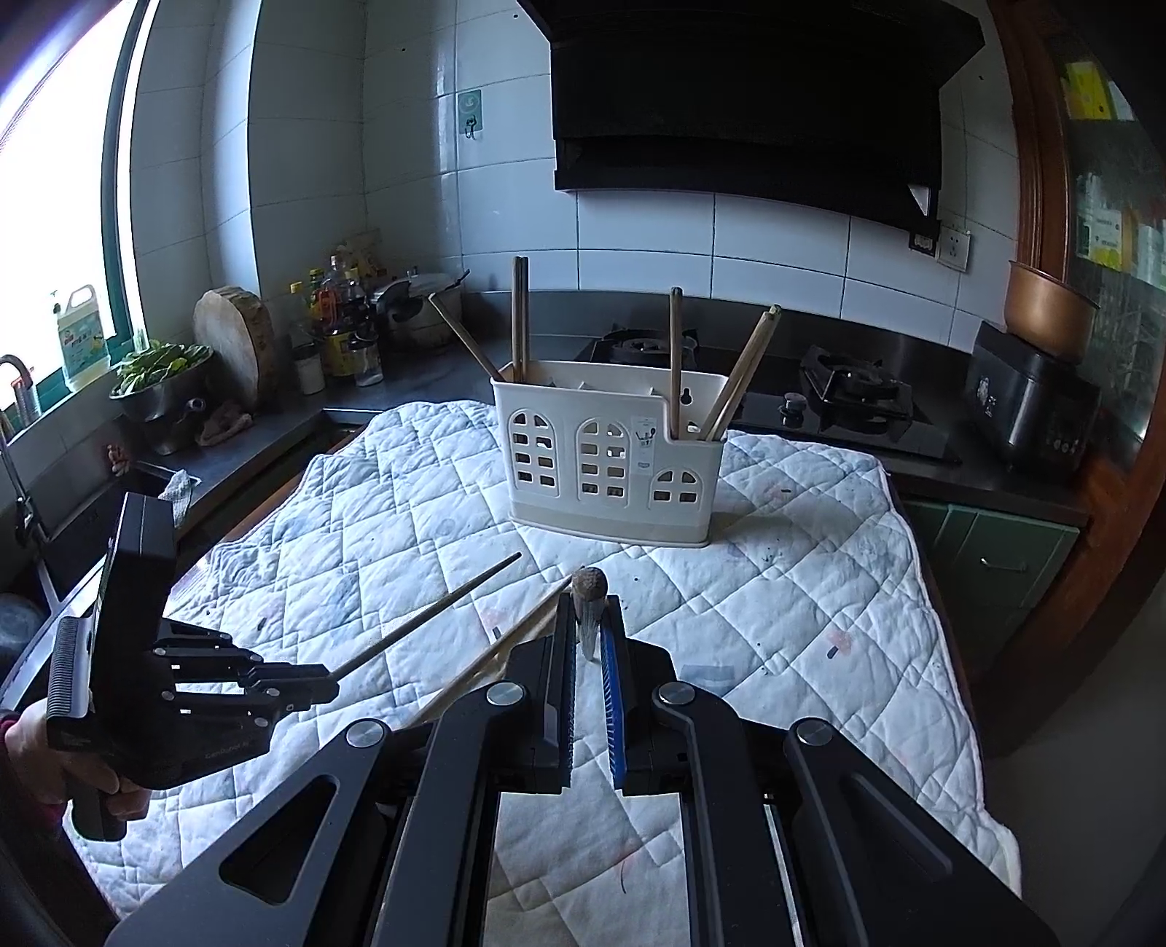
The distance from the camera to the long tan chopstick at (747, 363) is 26 centimetres.
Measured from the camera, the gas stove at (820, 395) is 75 centimetres away.
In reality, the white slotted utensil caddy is 18 centimetres wide.
